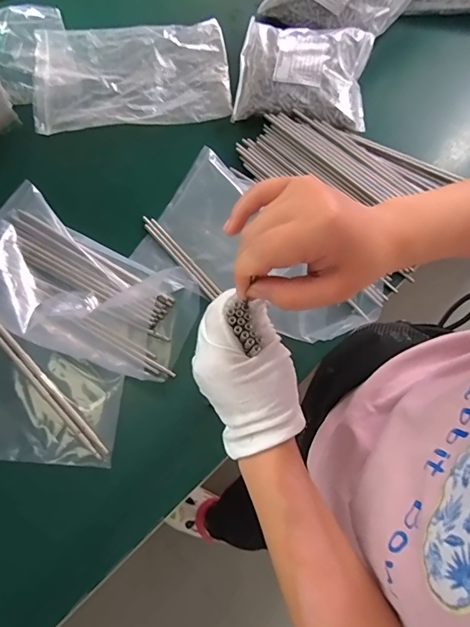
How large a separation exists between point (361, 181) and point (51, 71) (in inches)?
19.02

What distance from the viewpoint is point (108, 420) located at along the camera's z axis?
1.675 feet

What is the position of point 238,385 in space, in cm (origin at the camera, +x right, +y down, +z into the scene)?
(0.2, 4.9, 29.5)

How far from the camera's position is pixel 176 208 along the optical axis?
1.943 ft

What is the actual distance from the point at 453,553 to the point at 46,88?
28.26 inches

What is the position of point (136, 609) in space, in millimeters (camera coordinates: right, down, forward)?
(-223, 668, 975)

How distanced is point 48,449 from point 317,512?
33.9 centimetres

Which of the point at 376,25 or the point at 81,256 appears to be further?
the point at 376,25

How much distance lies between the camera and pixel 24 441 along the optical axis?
501 millimetres

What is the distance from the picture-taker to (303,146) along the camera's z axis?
0.61 meters

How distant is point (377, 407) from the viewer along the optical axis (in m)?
0.40

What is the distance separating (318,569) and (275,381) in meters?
0.12

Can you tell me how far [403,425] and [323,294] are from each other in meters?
0.15

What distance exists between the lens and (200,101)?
64.5 centimetres

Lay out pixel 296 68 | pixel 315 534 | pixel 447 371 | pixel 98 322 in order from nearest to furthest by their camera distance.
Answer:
pixel 315 534 < pixel 447 371 < pixel 98 322 < pixel 296 68

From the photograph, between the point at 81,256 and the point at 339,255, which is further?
the point at 81,256

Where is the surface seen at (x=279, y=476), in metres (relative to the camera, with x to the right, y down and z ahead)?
(0.030, 0.111, 0.296)

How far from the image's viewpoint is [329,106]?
615 mm

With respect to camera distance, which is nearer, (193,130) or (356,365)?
(356,365)

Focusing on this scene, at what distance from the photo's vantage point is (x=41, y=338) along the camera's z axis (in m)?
0.51

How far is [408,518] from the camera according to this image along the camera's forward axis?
0.28m

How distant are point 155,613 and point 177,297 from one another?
2.777ft

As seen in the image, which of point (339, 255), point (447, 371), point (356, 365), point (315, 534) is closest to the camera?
point (339, 255)
